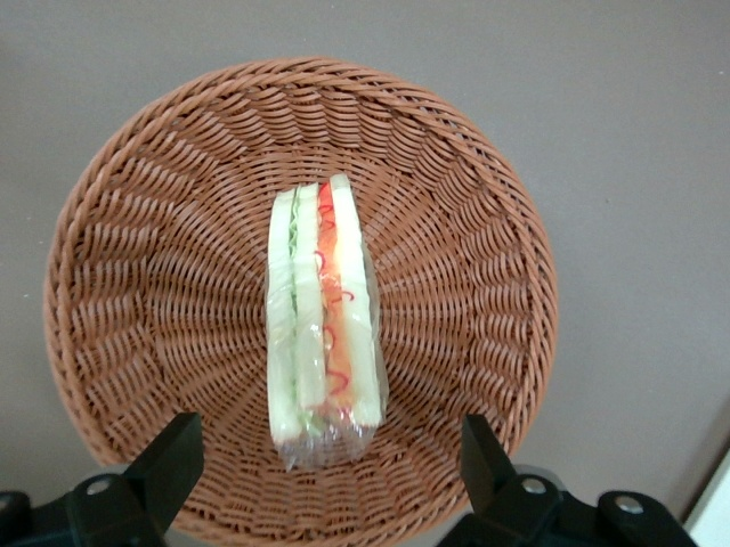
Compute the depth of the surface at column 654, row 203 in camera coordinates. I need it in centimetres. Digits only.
30.5
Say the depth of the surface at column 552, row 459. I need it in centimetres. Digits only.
32.4
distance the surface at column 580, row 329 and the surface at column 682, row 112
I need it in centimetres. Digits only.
16.3
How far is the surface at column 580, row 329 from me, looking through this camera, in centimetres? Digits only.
31.3
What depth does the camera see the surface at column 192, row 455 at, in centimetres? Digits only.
14.1
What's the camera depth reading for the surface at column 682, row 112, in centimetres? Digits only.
29.8
